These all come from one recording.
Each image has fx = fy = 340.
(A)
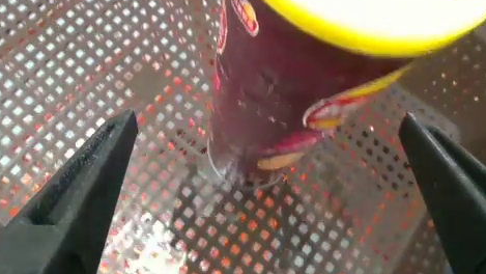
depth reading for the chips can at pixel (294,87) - 10.4 centimetres.
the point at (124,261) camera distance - 24.1 centimetres.
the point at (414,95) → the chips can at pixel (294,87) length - 24.6 centimetres.
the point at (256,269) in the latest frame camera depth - 25.2 centimetres.
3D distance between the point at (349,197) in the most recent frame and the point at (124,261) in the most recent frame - 17.8 centimetres.
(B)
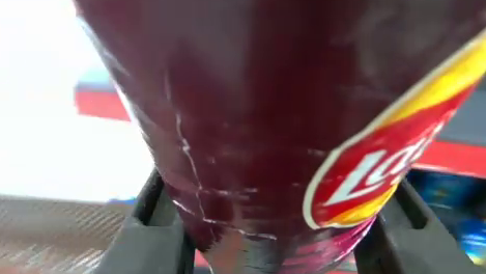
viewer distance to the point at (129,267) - 7.0 centimetres.
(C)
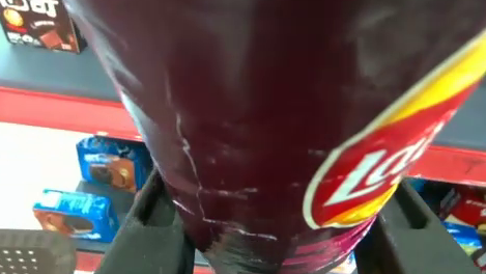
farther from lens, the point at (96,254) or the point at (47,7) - The point at (96,254).
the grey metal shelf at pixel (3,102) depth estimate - 36.4 centimetres.
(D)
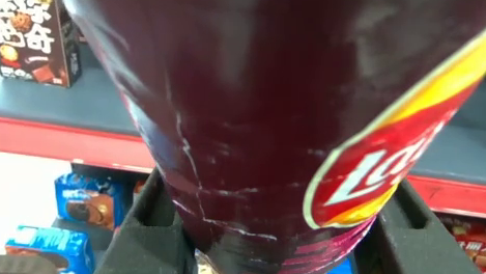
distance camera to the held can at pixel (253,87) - 3.9 centimetres.
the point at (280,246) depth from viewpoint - 7.0 centimetres.
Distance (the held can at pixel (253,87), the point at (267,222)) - 3.1 centimetres.
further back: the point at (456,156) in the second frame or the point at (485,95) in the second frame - The point at (485,95) in the second frame.
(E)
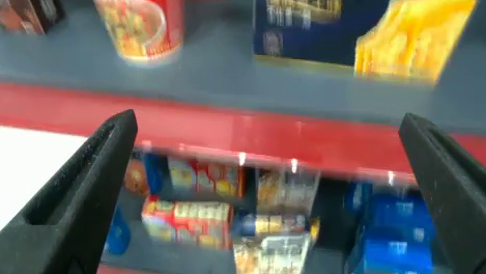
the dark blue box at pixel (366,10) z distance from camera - 26.0 centimetres.
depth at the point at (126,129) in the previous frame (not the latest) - 39.0 centimetres.
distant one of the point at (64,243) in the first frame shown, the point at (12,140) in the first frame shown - The point at (12,140) in the first frame shown.
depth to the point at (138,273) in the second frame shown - 6.9 centimetres.
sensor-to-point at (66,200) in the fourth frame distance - 68.1 centimetres.
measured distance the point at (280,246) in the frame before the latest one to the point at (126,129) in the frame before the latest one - 35.1 centimetres.
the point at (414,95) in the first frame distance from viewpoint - 30.7 centimetres.
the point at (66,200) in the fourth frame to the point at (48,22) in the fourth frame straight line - 41.7 centimetres.
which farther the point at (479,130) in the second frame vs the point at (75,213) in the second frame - The point at (479,130) in the second frame.
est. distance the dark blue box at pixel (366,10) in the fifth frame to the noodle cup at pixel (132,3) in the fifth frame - 17.8 centimetres.
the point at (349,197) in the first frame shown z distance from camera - 27.8 centimetres.
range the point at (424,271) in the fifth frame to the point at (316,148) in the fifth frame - 32.8 centimetres.
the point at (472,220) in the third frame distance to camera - 72.2 centimetres.
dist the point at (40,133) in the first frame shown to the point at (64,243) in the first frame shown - 22.2 centimetres.
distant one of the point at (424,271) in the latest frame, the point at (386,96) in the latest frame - The point at (424,271) in the latest frame.
